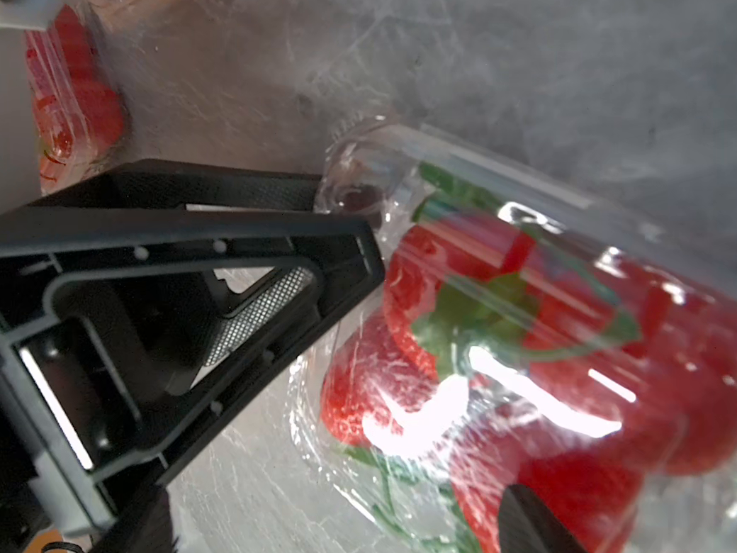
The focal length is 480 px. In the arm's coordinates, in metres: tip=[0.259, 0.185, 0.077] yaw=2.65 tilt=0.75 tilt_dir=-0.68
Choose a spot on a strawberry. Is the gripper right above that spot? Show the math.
Strawberry: pixel (508, 449)
Where the gripper would land: (425, 428)
Gap right in the image ≈ 0.019 m
Gap up in the image ≈ 0.005 m, after correcting for the viewing angle (in raw pixels, the point is below the landing spot)
Image right, in the arm's axes = (cos(yaw), sin(yaw)) = (cos(2.65), sin(2.65)) = (-0.882, 0.472)
Image up, in the arm's axes = (-sin(yaw), cos(yaw)) = (-0.472, -0.882)
Move = gap right × image right + gap up × image up = 0.019 × (-0.882, 0.472) + 0.005 × (-0.472, -0.882) = (-0.019, 0.005) m
New position = tip + move = (0.259, 0.185) + (-0.019, 0.005) = (0.240, 0.190) m
Length of the move = √((-0.019)² + 0.005²) = 0.01965 m
Lined up (within 0.02 m)? 0.01965 < 0.02, so yes
